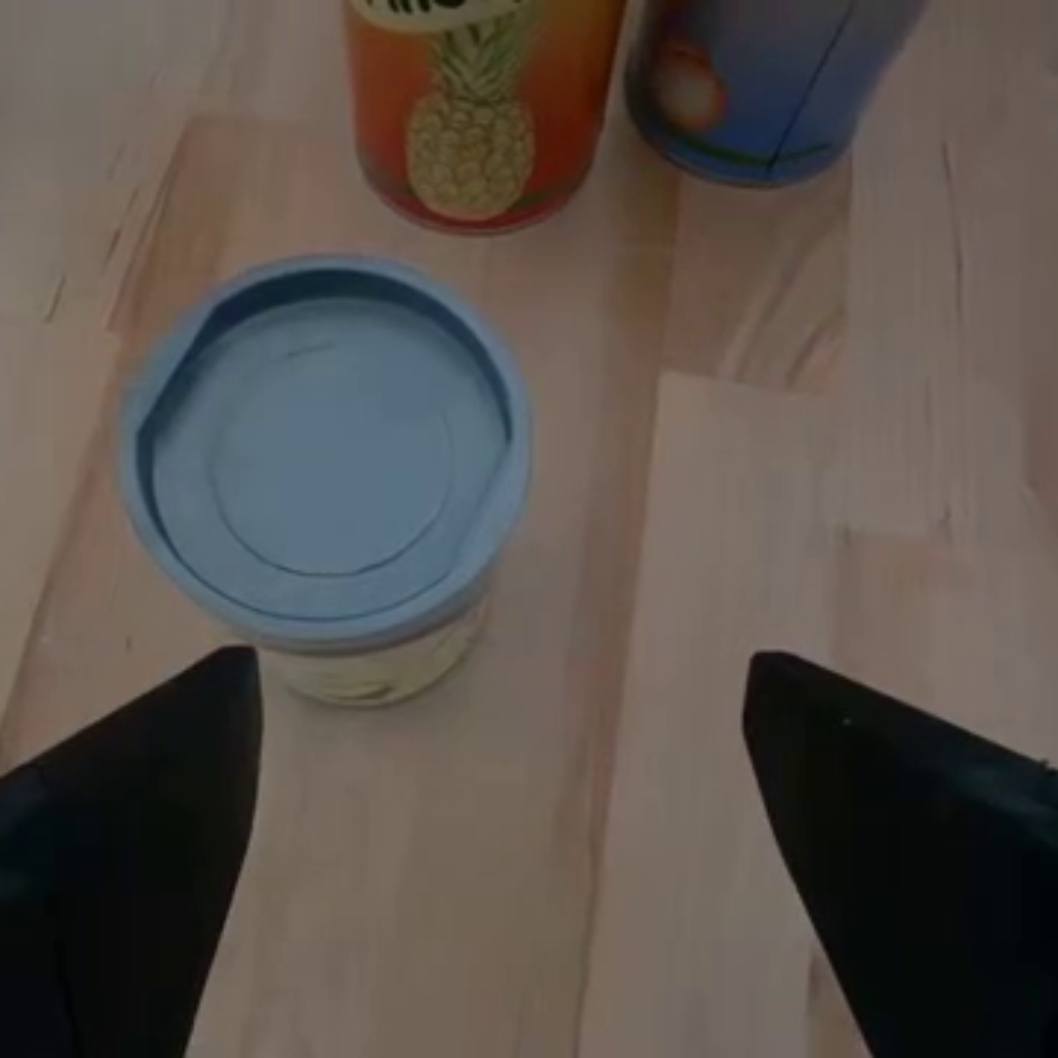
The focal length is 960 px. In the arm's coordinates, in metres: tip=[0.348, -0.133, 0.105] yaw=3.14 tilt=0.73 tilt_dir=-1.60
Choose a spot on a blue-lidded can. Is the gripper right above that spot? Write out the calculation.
Blue-lidded can: at (327, 442)
Spot straight below the gripper: (470, 810)
Error right in the image ≈ -0.027 m
Error up in the image ≈ 0.051 m
Image right, in the arm's axes = (cos(yaw), sin(yaw)) = (cos(3.14), sin(3.14)) = (-1.000, 0.002)
Image up, in the arm's axes = (-sin(yaw), cos(yaw)) = (-0.002, -1.000)
Move = error right × image right + error up × image up = -0.027 × (-1.000, 0.002) + 0.051 × (-0.002, -1.000) = (0.027, -0.051) m
Target = tip + move = (0.348, -0.133) + (0.027, -0.051) = (0.375, -0.184) m
Distance to move = √(0.027² + (-0.051)²) = 0.058 m
Lined up (within 0.02 m)? 0.058 ≥ 0.02, so no
